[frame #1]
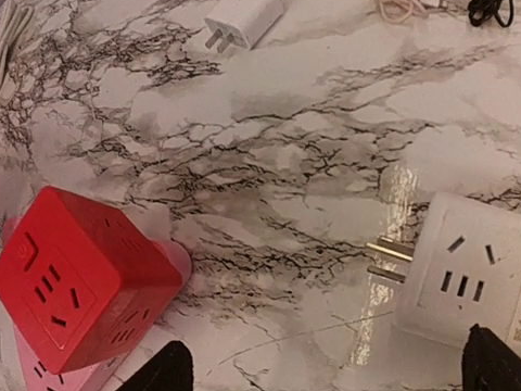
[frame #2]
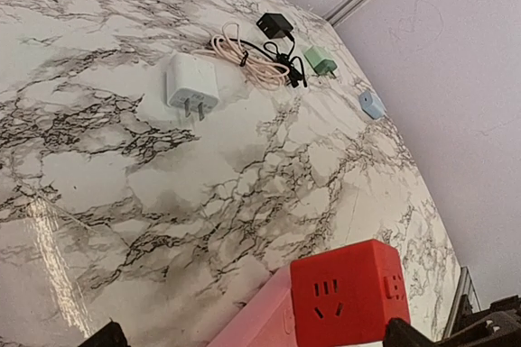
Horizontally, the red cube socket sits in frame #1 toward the left.
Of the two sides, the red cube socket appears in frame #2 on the right.
